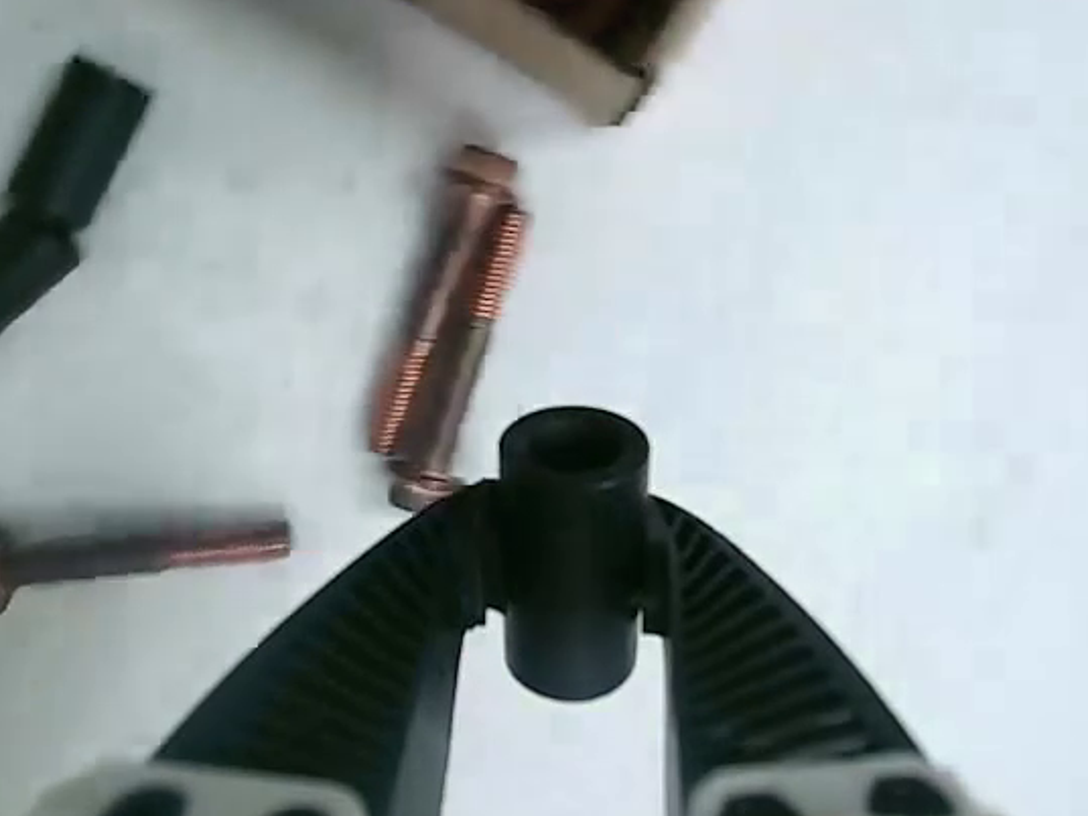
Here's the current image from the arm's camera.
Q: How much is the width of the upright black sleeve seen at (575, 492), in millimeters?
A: about 24 millimeters
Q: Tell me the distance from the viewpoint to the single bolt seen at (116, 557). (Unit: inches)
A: about 8.1 inches
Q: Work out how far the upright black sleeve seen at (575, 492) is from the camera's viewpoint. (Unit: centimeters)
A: about 11.8 centimeters
